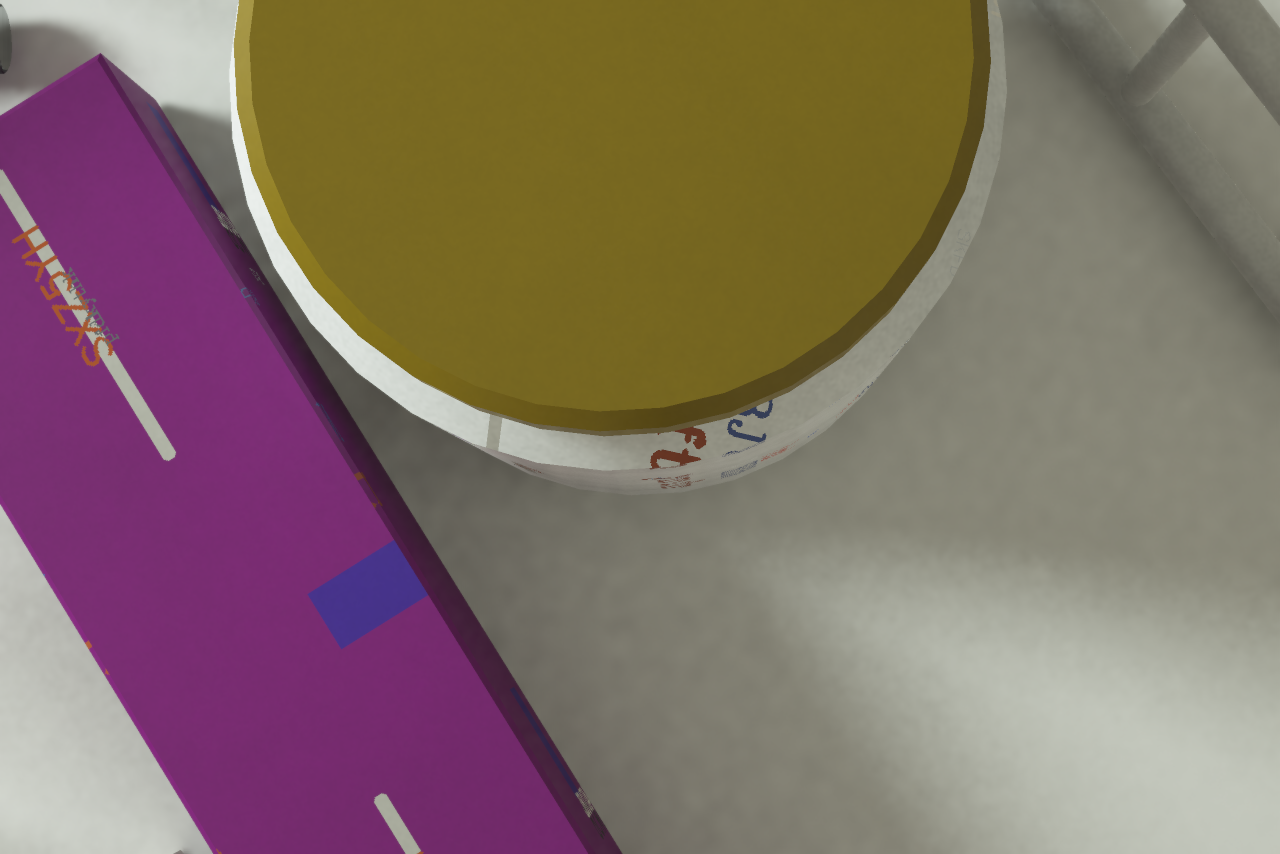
Q: What's the camera depth reading for the spot at pixel <134, 634>? Give it in cm.
A: 38.8
Q: Looking at this photo, what's the depth of the spot at pixel <115, 286>? Give it in cm.
A: 39.0
Q: Work out how far the spot at pixel <458, 497> is from the camera's viewpoint. Give it in cm.
A: 42.8
Q: Which is closer to the camera if you compare the spot at pixel <331, 751> and the spot at pixel <335, 2>?
A: spot at pixel <335, 2>
Q: I'd like the distance from the camera to the spot at pixel <1115, 242>. Give it in cm.
A: 42.8
Q: need distance the spot at pixel <331, 751> to the spot at pixel <115, 286>
Give it in cm.
A: 7.0
Q: distance from camera to the spot at pixel <120, 558>? Give it in cm.
A: 38.8
